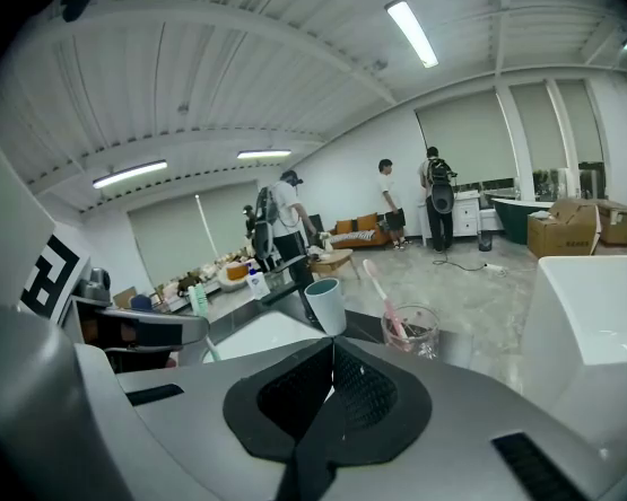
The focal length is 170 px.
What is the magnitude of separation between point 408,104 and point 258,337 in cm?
410.8

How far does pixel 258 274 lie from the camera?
0.71 meters

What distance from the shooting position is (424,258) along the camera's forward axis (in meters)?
2.18

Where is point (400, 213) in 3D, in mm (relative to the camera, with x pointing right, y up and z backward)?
(1571, 685, -2831)

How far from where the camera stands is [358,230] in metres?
3.82

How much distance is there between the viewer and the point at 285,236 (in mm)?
2062

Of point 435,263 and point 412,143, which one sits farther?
point 412,143

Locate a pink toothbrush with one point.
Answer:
(380,291)

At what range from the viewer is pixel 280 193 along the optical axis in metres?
1.91

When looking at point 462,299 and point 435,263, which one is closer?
point 462,299

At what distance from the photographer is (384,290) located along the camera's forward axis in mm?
1811

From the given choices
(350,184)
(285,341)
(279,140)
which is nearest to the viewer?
(285,341)

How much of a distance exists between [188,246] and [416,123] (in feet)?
18.64

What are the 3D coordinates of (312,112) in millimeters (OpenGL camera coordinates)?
(-81, 2544, -2672)

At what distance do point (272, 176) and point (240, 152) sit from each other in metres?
2.26

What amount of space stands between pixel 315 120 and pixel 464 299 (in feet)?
12.54

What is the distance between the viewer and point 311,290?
1.304 ft

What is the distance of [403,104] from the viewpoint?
243.5 centimetres
